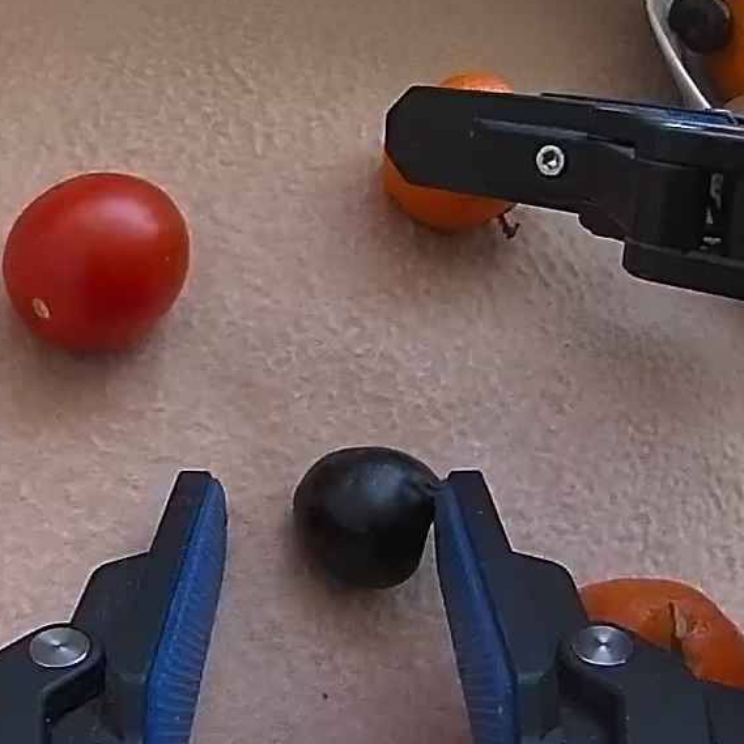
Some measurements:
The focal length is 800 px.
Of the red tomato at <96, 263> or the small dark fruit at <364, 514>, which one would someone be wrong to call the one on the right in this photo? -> the red tomato
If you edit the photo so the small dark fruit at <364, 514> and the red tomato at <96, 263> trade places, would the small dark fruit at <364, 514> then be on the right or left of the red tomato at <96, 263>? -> left
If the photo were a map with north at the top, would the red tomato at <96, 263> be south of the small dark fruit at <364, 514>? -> no
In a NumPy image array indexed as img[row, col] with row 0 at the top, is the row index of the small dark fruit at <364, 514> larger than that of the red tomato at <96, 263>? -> yes
